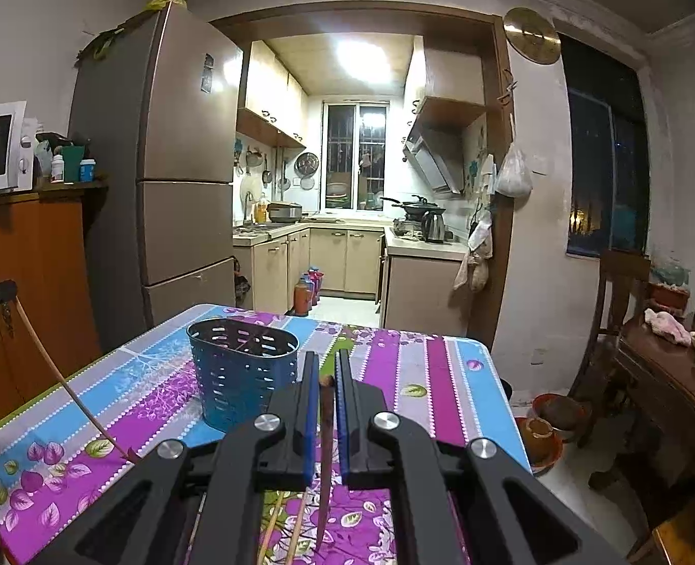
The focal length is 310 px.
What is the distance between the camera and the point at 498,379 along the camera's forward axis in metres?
0.538

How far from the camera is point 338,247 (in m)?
3.215

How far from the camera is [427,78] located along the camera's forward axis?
1.458 meters

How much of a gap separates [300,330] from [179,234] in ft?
2.117

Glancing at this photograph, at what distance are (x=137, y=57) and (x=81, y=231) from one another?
0.659 m

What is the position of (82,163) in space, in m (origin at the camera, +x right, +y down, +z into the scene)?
(-0.873, -0.404, 0.699)

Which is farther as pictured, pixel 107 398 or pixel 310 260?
pixel 310 260

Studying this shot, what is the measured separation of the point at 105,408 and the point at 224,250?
1.045m

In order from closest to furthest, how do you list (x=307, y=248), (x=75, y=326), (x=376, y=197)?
(x=75, y=326) → (x=307, y=248) → (x=376, y=197)

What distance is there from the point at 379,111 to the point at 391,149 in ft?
1.638

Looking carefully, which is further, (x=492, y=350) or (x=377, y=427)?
(x=492, y=350)

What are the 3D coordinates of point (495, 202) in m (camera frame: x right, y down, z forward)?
(0.738, -0.398, 1.396)

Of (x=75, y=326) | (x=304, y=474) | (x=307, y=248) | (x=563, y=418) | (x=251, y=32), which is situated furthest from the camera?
(x=307, y=248)

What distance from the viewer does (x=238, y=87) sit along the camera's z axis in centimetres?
120.1

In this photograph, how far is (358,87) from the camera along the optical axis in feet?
9.781

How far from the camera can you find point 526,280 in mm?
1387

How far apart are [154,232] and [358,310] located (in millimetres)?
2303

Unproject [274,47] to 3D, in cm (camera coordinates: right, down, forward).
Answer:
(-56.0, -193.7, 198.2)

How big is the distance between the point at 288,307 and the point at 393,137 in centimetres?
230.2

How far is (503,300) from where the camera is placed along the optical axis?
1419 millimetres

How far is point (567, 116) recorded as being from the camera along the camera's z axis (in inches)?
45.63

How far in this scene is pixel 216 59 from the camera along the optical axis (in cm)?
97.6
